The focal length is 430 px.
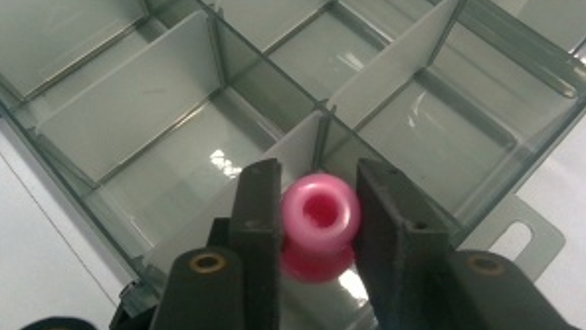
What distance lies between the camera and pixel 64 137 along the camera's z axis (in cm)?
12.1

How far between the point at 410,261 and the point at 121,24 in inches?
6.06

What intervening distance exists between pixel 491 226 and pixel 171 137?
0.363 feet

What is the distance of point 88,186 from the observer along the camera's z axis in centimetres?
14.7

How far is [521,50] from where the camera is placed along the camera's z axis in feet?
0.46

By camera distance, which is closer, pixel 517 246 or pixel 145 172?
pixel 517 246

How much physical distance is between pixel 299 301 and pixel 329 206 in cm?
5.7

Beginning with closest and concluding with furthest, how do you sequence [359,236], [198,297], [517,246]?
[198,297]
[359,236]
[517,246]

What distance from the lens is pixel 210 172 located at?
154 mm

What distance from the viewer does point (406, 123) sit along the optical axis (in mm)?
164

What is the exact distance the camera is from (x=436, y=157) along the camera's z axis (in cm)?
15.9

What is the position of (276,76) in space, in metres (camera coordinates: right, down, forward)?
(-0.005, -0.026, 0.127)

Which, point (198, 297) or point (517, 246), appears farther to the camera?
point (517, 246)

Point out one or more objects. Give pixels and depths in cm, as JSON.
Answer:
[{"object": "pink bead", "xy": [319, 212], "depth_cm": 9.5}]

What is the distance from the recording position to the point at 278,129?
15.9 cm

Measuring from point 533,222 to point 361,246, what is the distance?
0.05 meters

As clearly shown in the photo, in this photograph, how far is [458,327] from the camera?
61mm

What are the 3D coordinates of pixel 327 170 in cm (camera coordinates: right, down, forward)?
(1.2, 0.2, 15.2)
